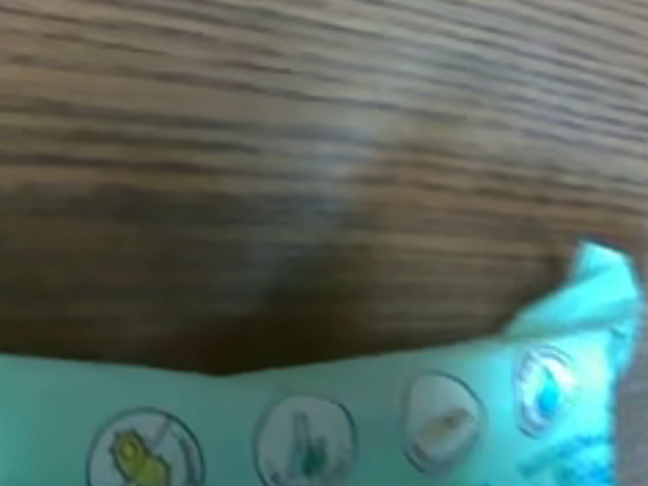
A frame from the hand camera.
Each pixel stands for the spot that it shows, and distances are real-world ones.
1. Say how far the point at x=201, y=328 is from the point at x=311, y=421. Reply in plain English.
The distance is about 0.9 in.
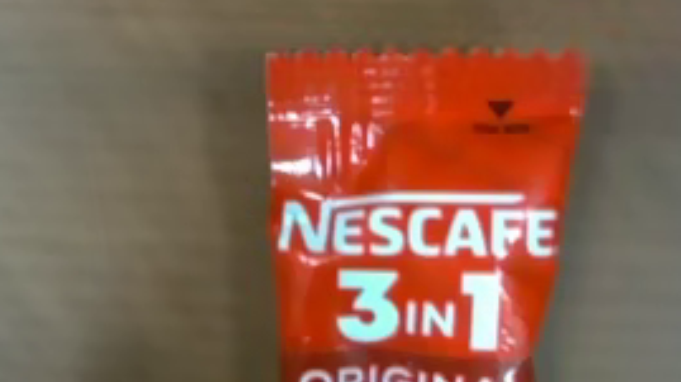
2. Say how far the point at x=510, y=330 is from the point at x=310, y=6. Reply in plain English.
The distance is about 1.7 in.
